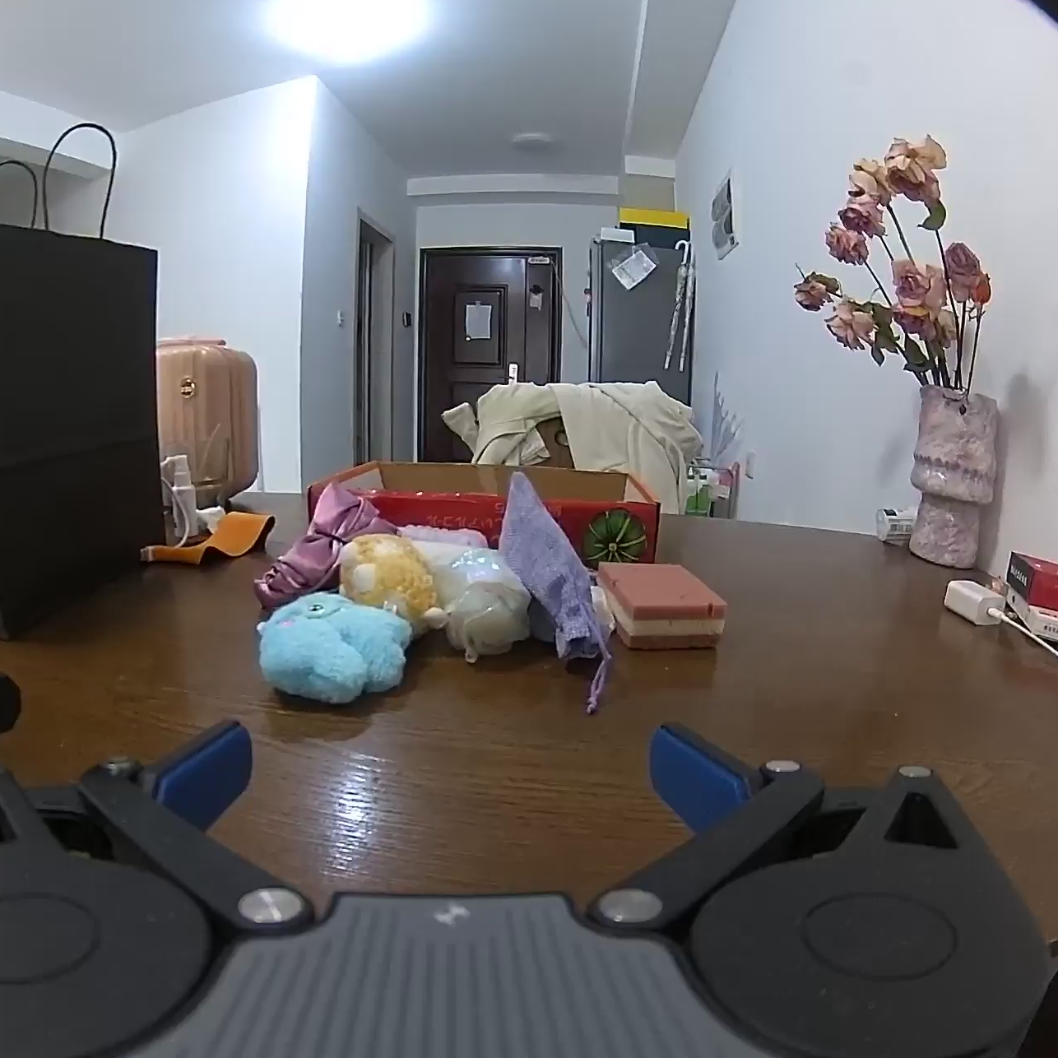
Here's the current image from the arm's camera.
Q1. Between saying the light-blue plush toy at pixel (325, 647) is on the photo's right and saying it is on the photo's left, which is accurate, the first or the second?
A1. the second

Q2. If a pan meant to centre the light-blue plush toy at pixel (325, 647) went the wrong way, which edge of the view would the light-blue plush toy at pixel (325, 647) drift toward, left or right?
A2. left

